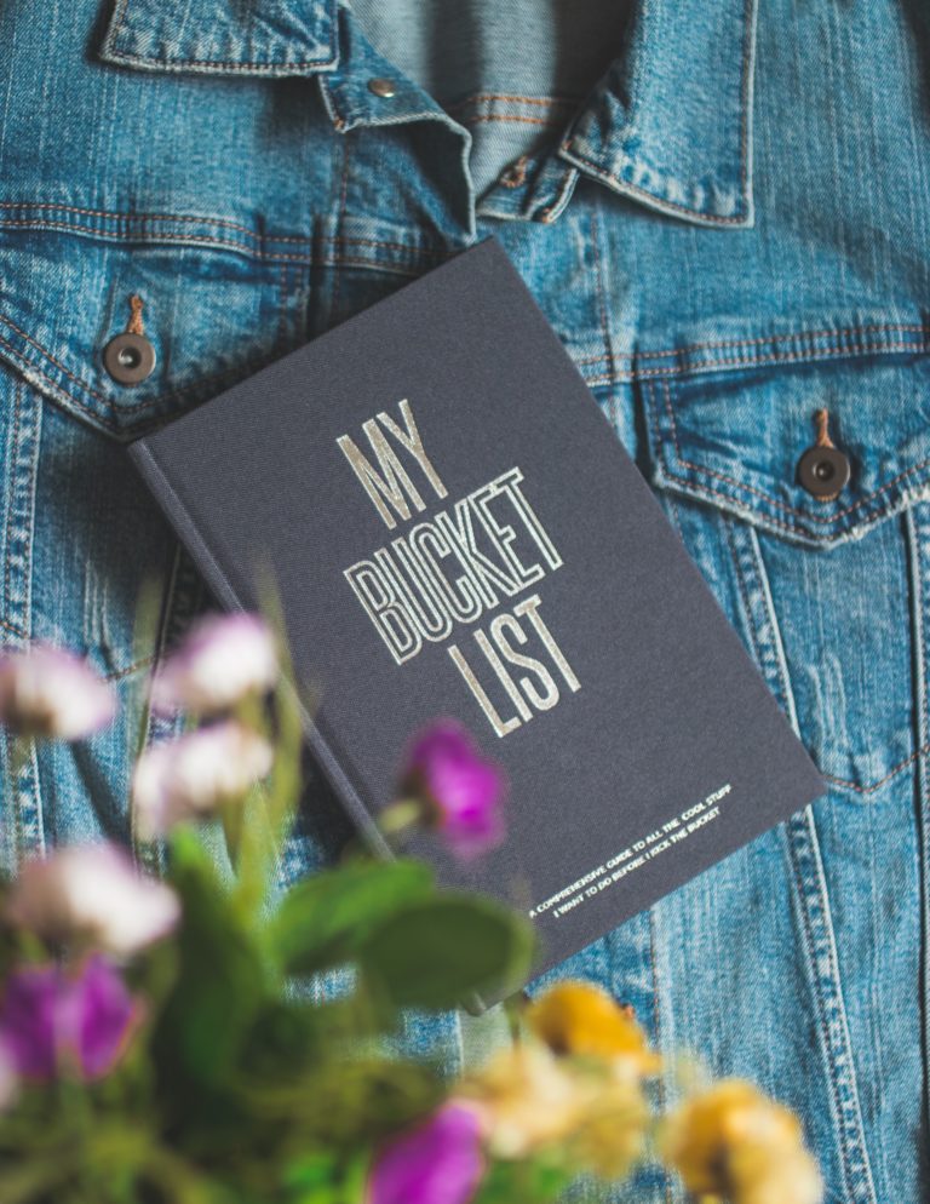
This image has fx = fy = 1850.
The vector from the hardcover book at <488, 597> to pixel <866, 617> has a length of 0.160m.
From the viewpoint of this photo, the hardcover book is 0.667m away.
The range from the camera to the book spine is 0.663m.
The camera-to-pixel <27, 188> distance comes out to 0.700m.
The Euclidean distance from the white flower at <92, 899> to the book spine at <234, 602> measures 0.289m.
